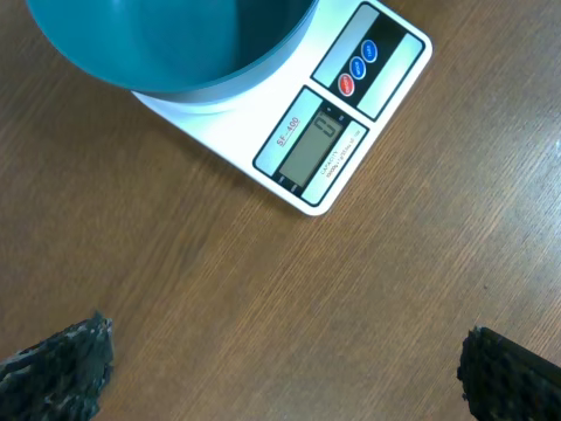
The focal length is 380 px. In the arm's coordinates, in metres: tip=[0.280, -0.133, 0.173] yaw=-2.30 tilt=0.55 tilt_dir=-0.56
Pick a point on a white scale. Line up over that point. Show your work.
White scale: at (293, 130)
Spot straight below the gripper: (318, 279)
Error right in the image ≈ -0.015 m
Error up in the image ≈ 0.104 m
Image right, in the arm's axes = (cos(yaw), sin(yaw)) = (cos(-2.30), sin(-2.30)) = (-0.666, -0.746)
Image up, in the arm's axes = (-sin(yaw), cos(yaw)) = (0.746, -0.666)
Move = error right × image right + error up × image up = -0.015 × (-0.666, -0.746) + 0.104 × (0.746, -0.666) = (0.088, -0.058) m
Target = tip + move = (0.280, -0.133) + (0.088, -0.058) = (0.368, -0.191) m
Length of the move = √(0.088² + (-0.058)²) = 0.105 m
Lined up to begin with (within 0.02 m)? 0.105 ≥ 0.02, so no
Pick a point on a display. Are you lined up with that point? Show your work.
Display: at (311, 147)
Spot straight below the gripper: (318, 279)
Error right in the image ≈ -0.003 m
Error up in the image ≈ 0.092 m
Image right, in the arm's axes = (cos(yaw), sin(yaw)) = (cos(-2.30), sin(-2.30)) = (-0.666, -0.746)
Image up, in the arm's axes = (-sin(yaw), cos(yaw)) = (0.746, -0.666)
Move = error right × image right + error up × image up = -0.003 × (-0.666, -0.746) + 0.092 × (0.746, -0.666) = (0.071, -0.059) m
Target = tip + move = (0.280, -0.133) + (0.071, -0.059) = (0.351, -0.192) m
Length of the move = √(0.071² + (-0.059)²) = 0.092 m
Lined up (within 0.02 m)? 0.092 ≥ 0.02, so no
